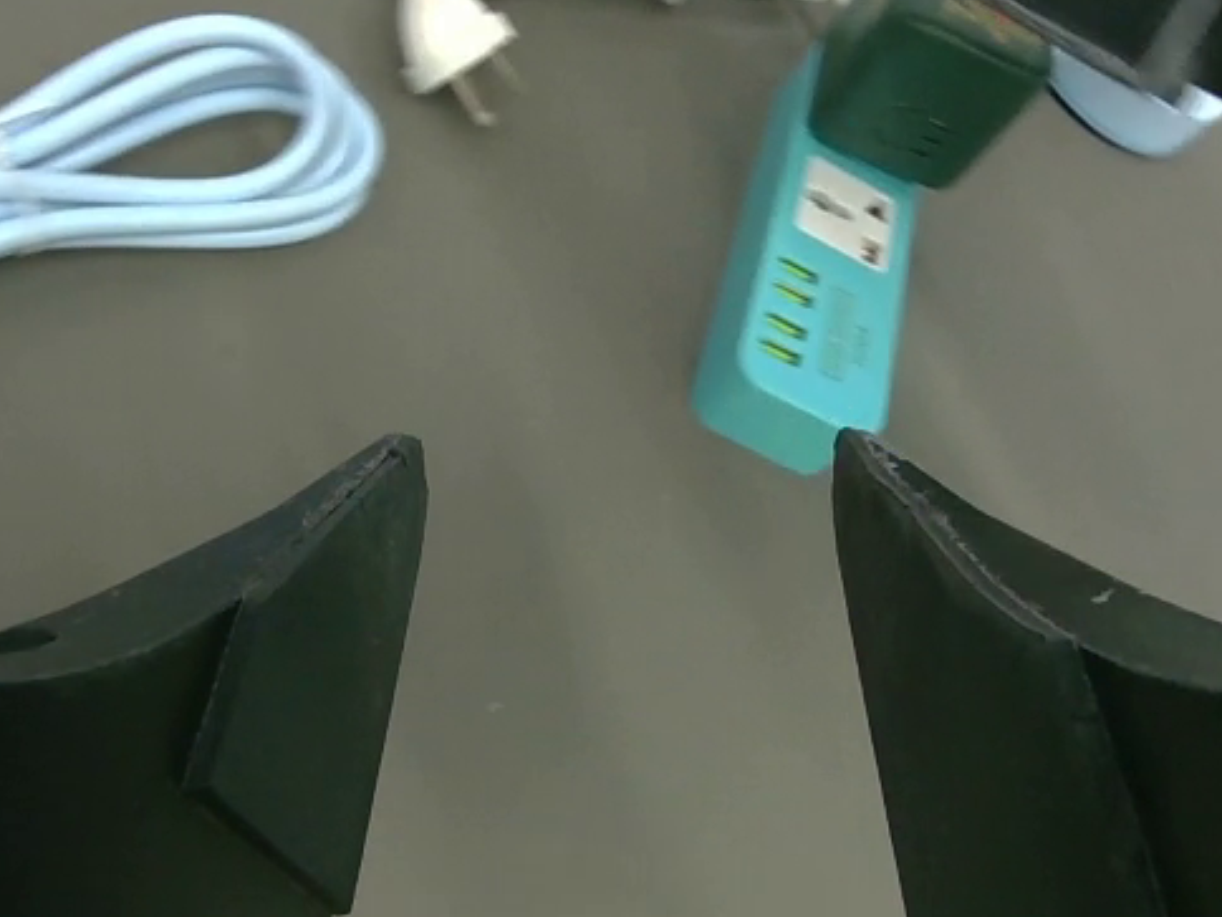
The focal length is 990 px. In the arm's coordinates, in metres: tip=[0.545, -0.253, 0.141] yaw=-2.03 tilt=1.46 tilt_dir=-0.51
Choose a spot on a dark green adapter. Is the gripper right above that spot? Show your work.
Dark green adapter: at (927, 69)
Where the gripper would land: (451, 649)
Offset right in the image ≈ 0.110 m
Offset up in the image ≈ 0.161 m
Image right, in the arm's axes = (cos(yaw), sin(yaw)) = (cos(-2.03), sin(-2.03)) = (-0.443, -0.896)
Image up, in the arm's axes = (-sin(yaw), cos(yaw)) = (0.896, -0.443)
Move = offset right * image right + offset up * image up = 0.110 * (-0.443, -0.896) + 0.161 * (0.896, -0.443) = (0.096, -0.170) m
Goal = tip + move = (0.545, -0.253) + (0.096, -0.170) = (0.641, -0.423) m
Distance to move = sqrt(0.096^2 + (-0.170)^2) = 0.195 m
Lined up (within 0.02 m)? 0.195 >= 0.02, so no
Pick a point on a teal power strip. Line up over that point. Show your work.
Teal power strip: at (799, 354)
Where the gripper would land: (451, 649)
Offset right in the image ≈ 0.086 m
Offset up in the image ≈ 0.084 m
Image right, in the arm's axes = (cos(yaw), sin(yaw)) = (cos(-2.03), sin(-2.03)) = (-0.443, -0.896)
Image up, in the arm's axes = (-sin(yaw), cos(yaw)) = (0.896, -0.443)
Move = offset right * image right + offset up * image up = 0.086 * (-0.443, -0.896) + 0.084 * (0.896, -0.443) = (0.037, -0.114) m
Goal = tip + move = (0.545, -0.253) + (0.037, -0.114) = (0.582, -0.367) m
Distance to move = sqrt(0.037^2 + (-0.114)^2) = 0.120 m
Lined up before the move (within 0.02 m)? 0.120 >= 0.02, so no
